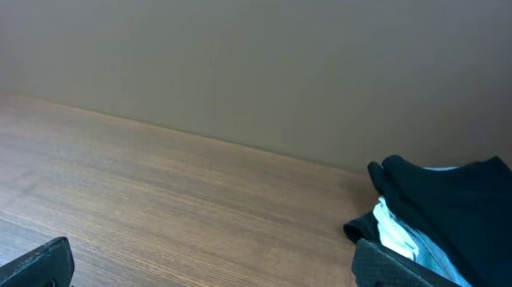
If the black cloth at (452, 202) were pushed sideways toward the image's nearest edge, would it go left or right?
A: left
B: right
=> B
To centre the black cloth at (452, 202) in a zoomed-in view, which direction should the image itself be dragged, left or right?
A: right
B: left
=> B
